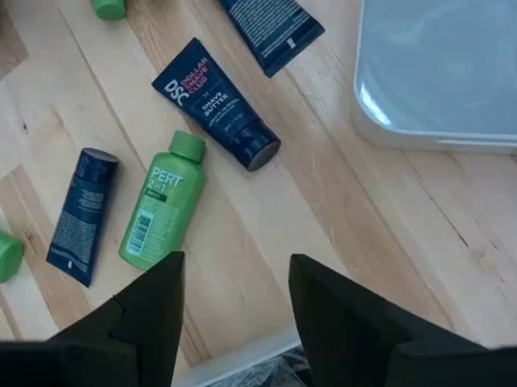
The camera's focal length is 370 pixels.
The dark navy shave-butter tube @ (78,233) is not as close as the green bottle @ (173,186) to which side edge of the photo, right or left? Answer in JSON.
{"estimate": "right"}
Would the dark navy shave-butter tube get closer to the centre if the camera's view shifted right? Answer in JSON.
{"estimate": "no"}
